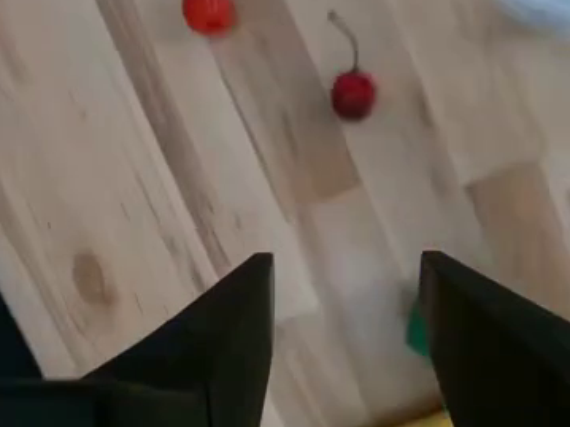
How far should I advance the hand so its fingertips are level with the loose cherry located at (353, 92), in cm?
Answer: 14.3
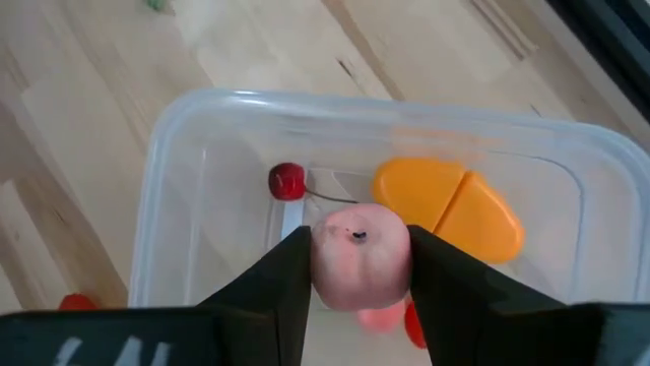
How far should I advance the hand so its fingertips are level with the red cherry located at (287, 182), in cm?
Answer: 8.5
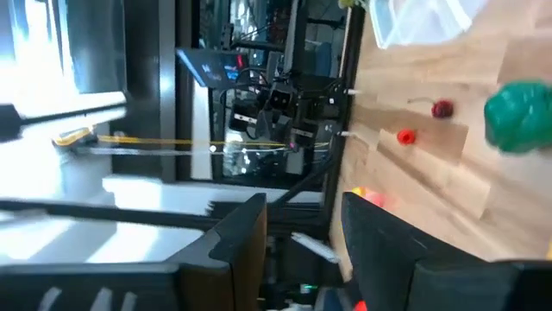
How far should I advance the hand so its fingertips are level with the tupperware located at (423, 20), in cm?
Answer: 25.8
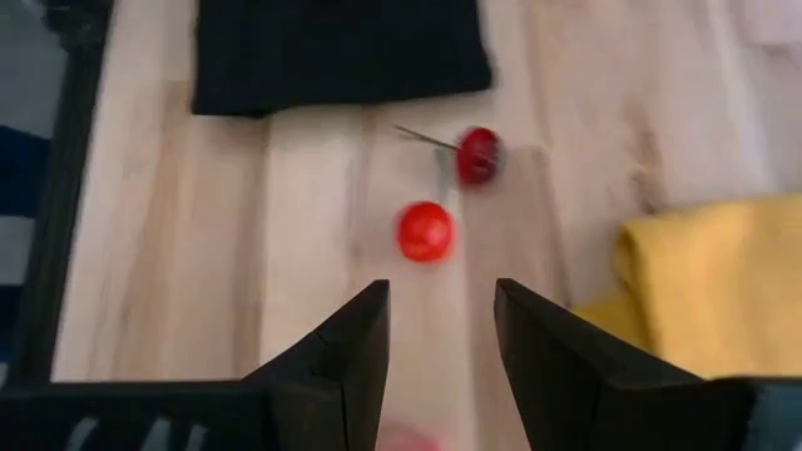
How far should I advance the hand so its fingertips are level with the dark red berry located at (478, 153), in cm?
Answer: 7.0
